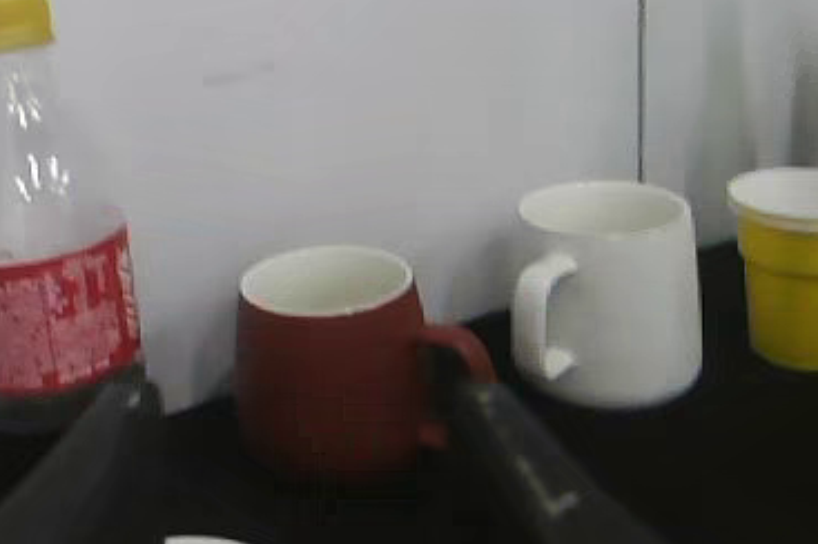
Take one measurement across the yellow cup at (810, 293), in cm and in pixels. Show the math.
Physical span ≈ 10.5 cm
Opposite edges: (810, 168), (810, 371)
Span in pixels = 371 − 168 = 203 px
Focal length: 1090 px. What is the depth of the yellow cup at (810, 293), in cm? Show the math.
Depth = focal length × physical span ÷ span in pixels = 1090 × 10.5 ÷ 203 = 56.4 cm
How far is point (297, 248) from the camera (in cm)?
52.8
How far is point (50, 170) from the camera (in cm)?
35.6
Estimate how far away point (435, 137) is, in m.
0.592
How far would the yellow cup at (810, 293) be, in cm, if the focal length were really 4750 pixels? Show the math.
Depth = focal length × physical span ÷ span in pixels = 4750 × 10.5 ÷ 203 = 245.7 cm
